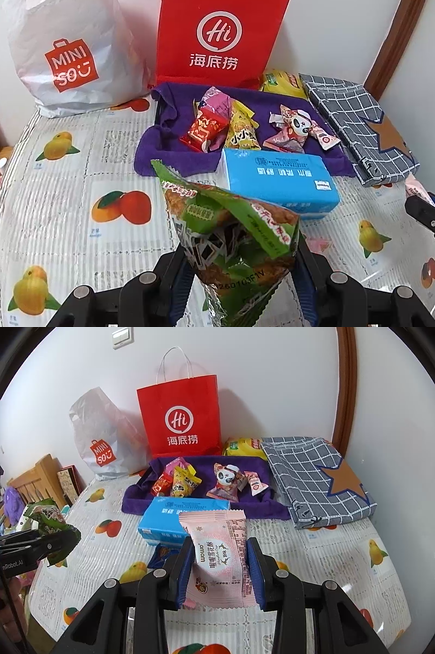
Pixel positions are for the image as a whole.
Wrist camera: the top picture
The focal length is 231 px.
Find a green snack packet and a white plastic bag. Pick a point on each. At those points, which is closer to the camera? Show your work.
Green snack packet: at (231, 237), depth ~ 7.9 cm
White plastic bag: at (66, 45), depth ~ 24.7 cm
Comparison: 7.9 < 24.7
Answer: green snack packet
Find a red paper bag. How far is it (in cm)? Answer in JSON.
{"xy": [220, 27], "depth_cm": 36.1}
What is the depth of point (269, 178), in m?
0.28
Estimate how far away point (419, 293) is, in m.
0.27
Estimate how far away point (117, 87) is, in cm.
36.2
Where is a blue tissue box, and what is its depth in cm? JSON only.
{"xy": [280, 184], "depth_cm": 28.2}
